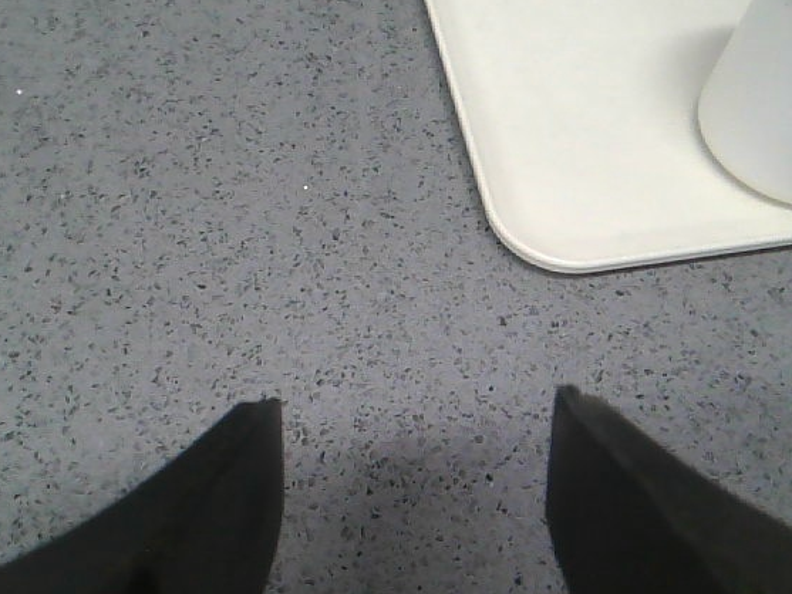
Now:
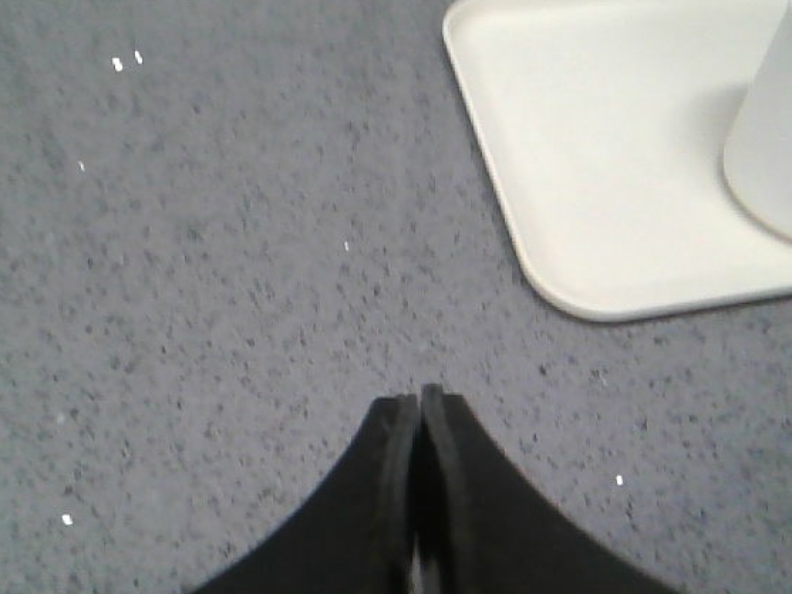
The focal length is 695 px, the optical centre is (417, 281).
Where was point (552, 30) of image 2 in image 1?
out of view
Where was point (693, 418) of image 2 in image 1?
[648, 371]
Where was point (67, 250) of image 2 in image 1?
[4, 183]
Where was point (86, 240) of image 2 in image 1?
[24, 173]
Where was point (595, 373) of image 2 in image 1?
[555, 324]
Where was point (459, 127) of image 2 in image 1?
[427, 62]
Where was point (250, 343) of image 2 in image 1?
[202, 287]
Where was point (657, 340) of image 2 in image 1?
[619, 293]
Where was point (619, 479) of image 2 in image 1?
hidden
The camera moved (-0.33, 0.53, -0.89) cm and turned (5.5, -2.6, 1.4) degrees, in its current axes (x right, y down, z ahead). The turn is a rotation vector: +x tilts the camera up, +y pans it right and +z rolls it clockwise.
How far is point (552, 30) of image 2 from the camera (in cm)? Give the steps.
Match in image 1: out of view, so can't triangulate
Depth by eye: about 40.2 cm
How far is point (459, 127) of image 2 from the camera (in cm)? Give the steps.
Match in image 1: (427, 62)
Lens distortion: small
Corrected for the turn = (427, 62) rotated by (-5.5, 2.6, -1.4) degrees = (454, 133)
Disparity in y = 133 - 127 = 6 px, too small to triangulate
Depth by eye: about 35.5 cm
